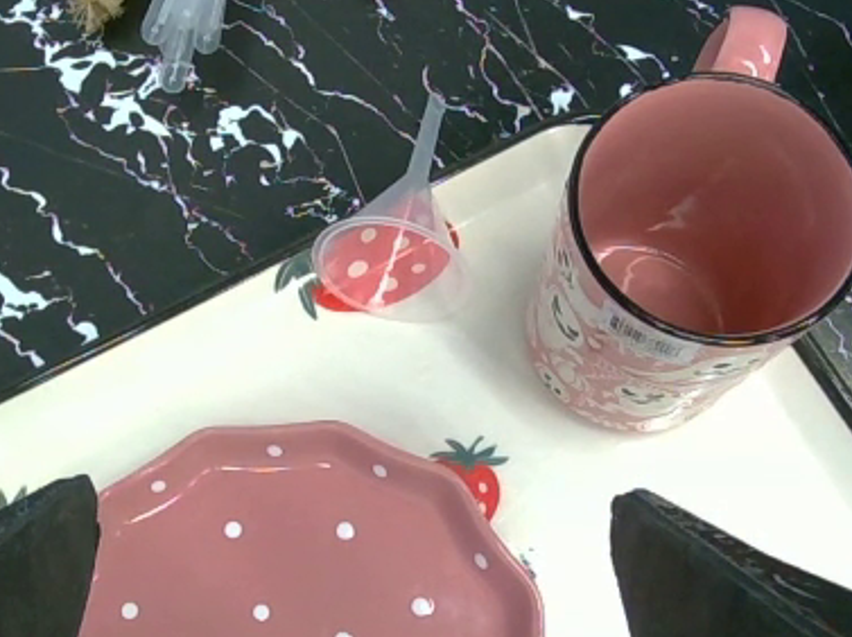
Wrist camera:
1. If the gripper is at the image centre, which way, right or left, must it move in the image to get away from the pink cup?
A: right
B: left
B
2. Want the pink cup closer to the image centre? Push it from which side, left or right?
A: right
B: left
A
